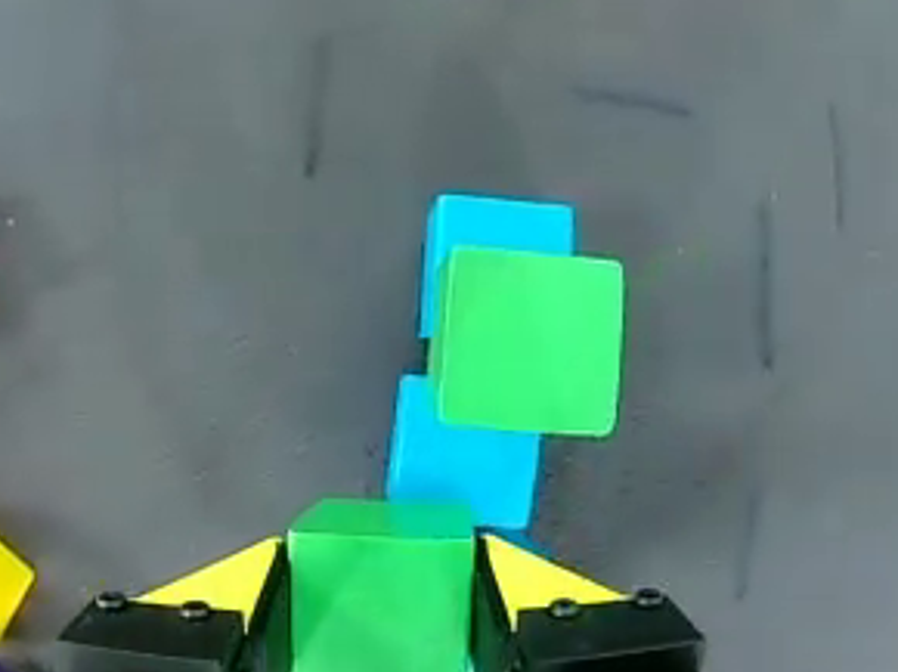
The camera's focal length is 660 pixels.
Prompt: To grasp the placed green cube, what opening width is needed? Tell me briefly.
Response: It measures about 1.2in.

